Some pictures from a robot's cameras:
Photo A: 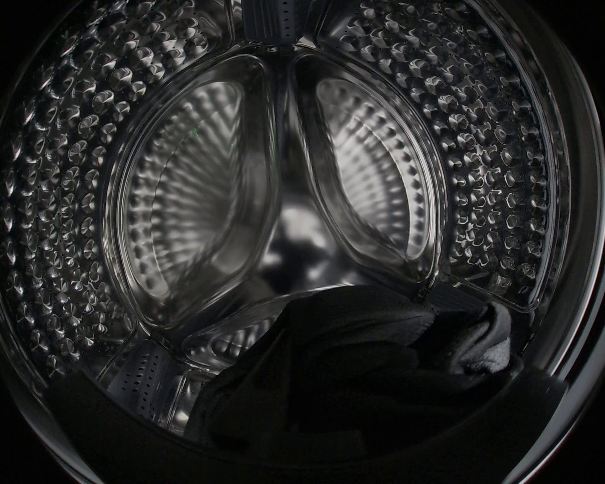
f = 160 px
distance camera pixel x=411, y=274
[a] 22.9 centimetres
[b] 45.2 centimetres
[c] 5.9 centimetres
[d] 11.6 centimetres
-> a
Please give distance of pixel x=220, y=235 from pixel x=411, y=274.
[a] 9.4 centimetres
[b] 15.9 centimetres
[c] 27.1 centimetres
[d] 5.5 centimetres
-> c
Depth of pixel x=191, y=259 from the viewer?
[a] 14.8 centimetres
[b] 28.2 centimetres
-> a
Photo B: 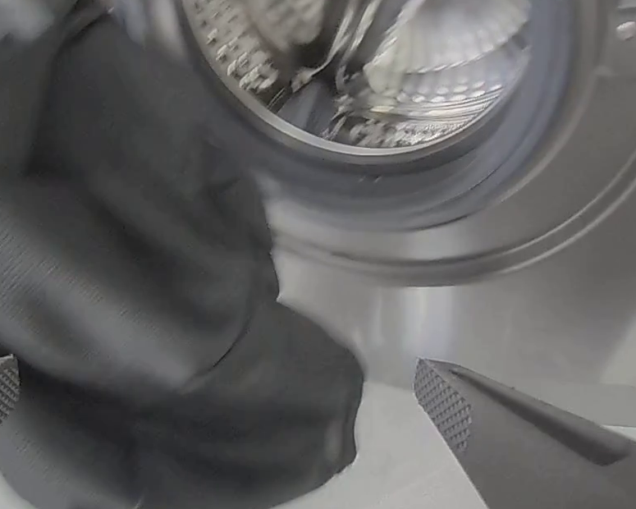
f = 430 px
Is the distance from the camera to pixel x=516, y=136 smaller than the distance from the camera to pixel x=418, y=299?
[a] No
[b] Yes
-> b
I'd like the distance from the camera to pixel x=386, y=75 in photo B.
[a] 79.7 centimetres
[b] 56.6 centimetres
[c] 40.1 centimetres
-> b
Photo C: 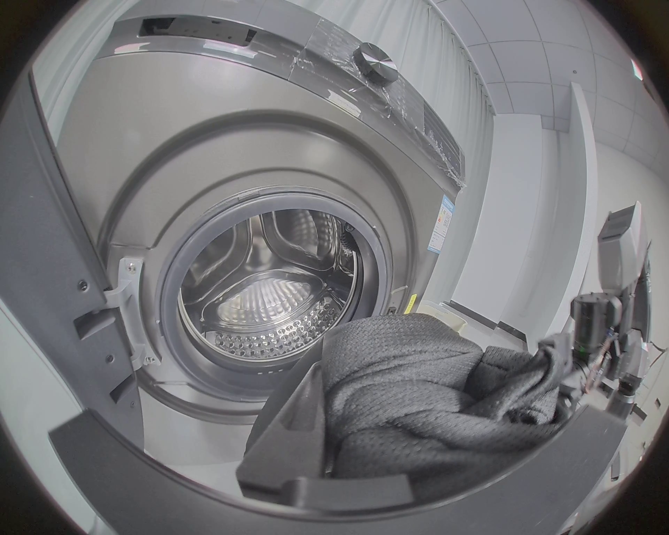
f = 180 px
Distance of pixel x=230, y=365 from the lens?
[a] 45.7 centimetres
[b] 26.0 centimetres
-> b
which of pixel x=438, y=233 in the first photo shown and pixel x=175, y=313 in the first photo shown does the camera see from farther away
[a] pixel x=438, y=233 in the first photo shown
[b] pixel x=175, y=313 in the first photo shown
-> a
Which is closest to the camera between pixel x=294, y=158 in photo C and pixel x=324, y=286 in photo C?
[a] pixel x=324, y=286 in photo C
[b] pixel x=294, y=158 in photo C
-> b
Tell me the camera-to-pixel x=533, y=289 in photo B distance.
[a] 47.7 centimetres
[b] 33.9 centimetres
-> b
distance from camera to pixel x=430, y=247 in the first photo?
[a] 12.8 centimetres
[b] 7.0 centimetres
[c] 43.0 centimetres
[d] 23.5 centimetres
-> d
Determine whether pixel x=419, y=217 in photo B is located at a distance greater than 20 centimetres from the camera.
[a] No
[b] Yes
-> b
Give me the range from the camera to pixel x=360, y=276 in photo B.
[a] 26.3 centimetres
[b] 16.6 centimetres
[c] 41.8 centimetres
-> c
